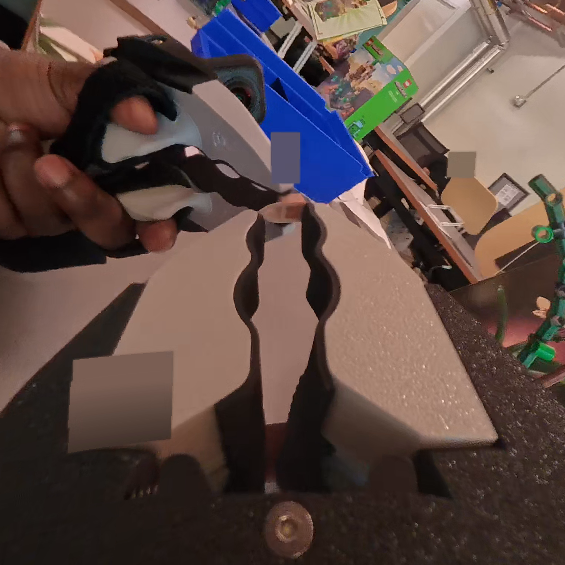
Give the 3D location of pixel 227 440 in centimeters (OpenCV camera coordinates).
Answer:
(-0.9, 2.7, 7.4)

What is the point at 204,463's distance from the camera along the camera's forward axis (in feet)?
0.240

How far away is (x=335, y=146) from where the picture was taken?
591mm

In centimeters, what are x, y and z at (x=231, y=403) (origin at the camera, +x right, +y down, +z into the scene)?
(-0.8, 2.0, 7.1)

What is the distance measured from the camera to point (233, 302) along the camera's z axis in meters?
0.089

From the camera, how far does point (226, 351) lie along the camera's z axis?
78 mm

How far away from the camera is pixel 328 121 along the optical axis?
0.777 m

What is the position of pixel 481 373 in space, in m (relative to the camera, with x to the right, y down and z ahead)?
(0.036, 0.016, 0.074)

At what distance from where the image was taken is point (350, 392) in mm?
71

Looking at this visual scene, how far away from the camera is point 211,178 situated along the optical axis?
17.6 cm

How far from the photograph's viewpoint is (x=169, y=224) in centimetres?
17.4

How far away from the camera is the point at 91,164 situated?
159 millimetres
